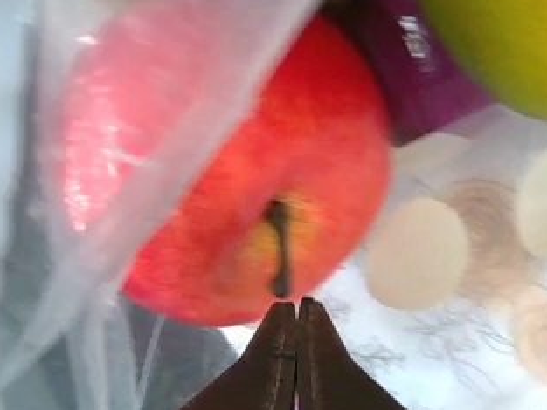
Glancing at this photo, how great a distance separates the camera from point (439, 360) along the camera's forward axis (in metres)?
0.23

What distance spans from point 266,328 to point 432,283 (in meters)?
0.12

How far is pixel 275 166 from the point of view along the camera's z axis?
0.479 ft

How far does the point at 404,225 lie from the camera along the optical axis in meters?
0.23

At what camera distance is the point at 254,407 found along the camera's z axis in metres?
0.09

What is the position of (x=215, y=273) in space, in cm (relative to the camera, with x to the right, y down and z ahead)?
(-1.3, 1.5, 15.5)

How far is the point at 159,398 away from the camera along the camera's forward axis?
1.011ft

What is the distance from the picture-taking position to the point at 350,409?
0.09 meters

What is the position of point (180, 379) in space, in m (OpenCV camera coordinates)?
(-0.040, 0.077, 0.300)

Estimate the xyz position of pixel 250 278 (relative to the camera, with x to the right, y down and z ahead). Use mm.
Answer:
(-5, 17, 160)

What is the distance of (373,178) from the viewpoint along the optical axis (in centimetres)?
16.2

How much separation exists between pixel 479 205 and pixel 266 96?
0.340 ft

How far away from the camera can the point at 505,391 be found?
0.723ft

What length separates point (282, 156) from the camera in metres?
0.15
